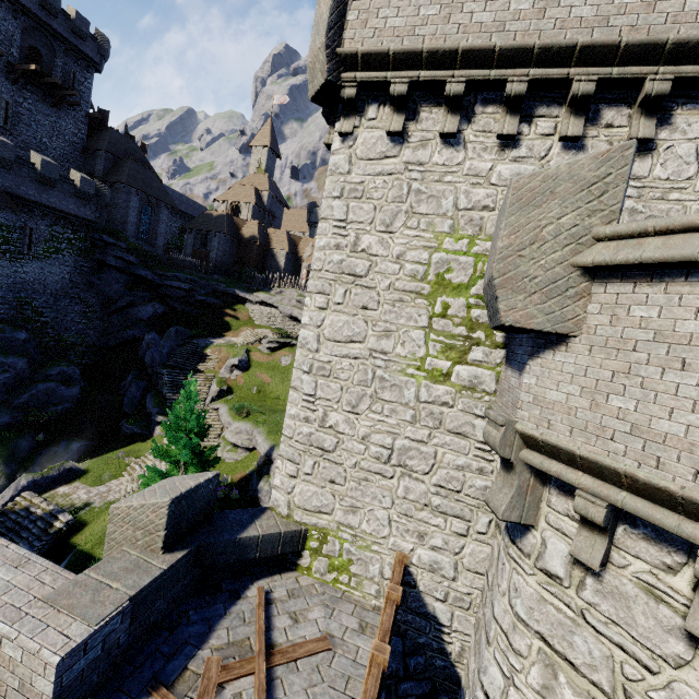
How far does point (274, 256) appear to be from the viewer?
5025 centimetres

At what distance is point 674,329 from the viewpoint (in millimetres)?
3375

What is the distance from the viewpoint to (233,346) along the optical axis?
116 ft

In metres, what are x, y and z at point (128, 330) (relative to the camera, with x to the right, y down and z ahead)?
(-22.11, -1.91, 34.94)

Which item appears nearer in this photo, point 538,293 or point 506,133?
point 538,293

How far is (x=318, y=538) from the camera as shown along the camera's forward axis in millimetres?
7336

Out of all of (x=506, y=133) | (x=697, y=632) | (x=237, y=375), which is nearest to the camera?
(x=697, y=632)

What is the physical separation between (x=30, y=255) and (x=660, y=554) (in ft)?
130

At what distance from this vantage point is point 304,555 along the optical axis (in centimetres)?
743

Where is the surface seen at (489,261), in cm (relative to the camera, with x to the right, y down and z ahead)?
(202, -127, 503)

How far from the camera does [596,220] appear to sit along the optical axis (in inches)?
159

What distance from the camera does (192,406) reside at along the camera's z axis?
642 inches

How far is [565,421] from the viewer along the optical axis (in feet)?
13.6

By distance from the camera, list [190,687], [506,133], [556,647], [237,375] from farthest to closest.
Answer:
[237,375] > [506,133] > [190,687] > [556,647]

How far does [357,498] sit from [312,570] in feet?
6.33

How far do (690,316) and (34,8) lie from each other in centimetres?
4909

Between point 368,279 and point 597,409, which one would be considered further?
point 368,279

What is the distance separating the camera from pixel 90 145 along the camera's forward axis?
35594mm

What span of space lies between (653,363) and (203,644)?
24.0 feet

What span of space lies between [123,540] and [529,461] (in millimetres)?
6676

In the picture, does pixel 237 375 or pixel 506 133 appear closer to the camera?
pixel 506 133

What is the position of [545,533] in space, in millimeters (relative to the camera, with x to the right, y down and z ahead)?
(2605, 2446, 4645)

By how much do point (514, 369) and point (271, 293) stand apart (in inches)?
1551
